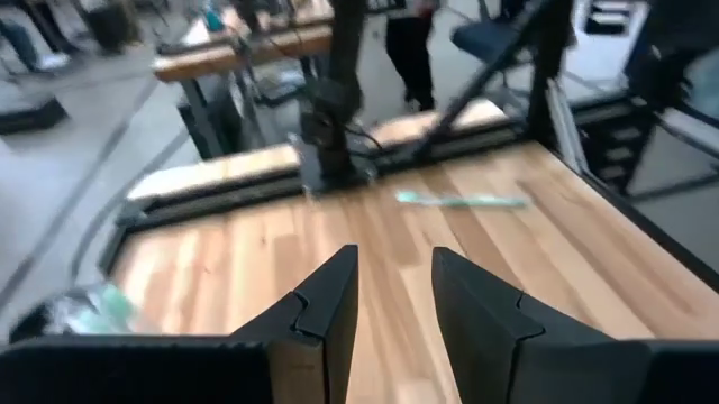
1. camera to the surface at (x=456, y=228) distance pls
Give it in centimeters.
51.2 cm.
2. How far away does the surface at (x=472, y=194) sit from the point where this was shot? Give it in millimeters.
563 mm.
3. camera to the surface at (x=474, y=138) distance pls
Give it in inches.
25.7 in.
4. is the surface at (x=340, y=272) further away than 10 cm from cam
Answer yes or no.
No.
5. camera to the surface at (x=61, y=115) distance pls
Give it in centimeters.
316.4 cm.
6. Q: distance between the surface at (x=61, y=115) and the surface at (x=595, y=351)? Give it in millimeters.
4189 mm.
